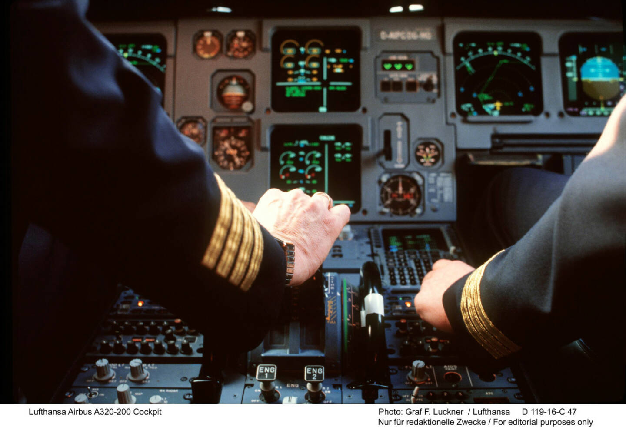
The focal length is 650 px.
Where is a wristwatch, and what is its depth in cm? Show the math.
Location: (288, 258)
Endpoints: (286, 242), (288, 284)
Span in the image = sqrt((288 - 286)^2 + (284 - 242)^2) = 42 px
Actual span ≈ 4.3 cm
Distance from the camera = focal length * actual span / span in the image = 650 * 4.3 / 42 = 66.5 cm
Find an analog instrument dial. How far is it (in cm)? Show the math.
Location: (231, 147)
Endpoints: (231, 127), (231, 170)
Span in the image = 170 - 127 = 43 px
Actual span ≈ 8.0 cm
Distance from the camera = focal length * actual span / span in the image = 650 * 8.0 / 43 = 120.9 cm
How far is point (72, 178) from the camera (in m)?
0.513
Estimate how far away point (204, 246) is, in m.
0.558
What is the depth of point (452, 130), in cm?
120.4
